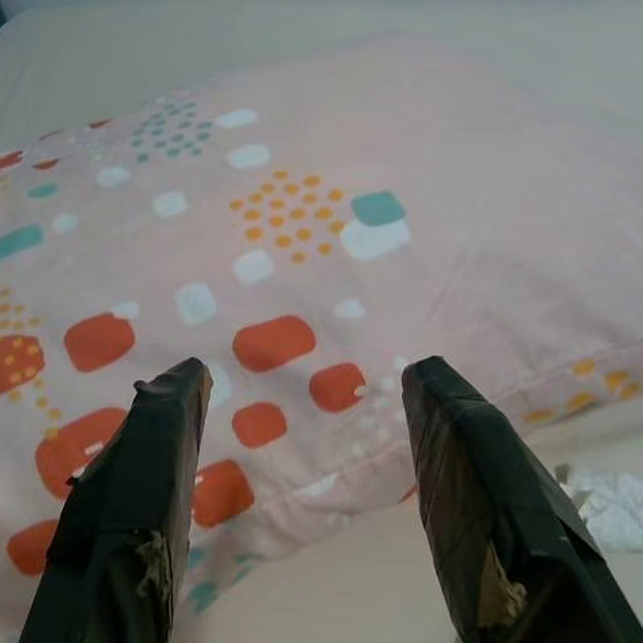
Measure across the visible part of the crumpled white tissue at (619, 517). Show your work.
True span ~ 4.3 cm
Edge pixels: (618, 551), (621, 473)
Span in the image = sqrt((621 - 618)**2 + (551 - 473)**2) = 78 px
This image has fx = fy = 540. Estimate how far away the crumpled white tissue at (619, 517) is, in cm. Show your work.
Distance = focal length * true span / span in the image = 540 * 4.3 / 78 = 29.8 cm
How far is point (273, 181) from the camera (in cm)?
27.8
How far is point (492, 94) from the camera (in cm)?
34.4
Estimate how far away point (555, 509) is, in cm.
6.6
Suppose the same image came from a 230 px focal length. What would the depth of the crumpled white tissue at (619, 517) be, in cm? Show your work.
Distance = focal length * true span / span in the image = 230 * 4.3 / 78 = 12.7 cm
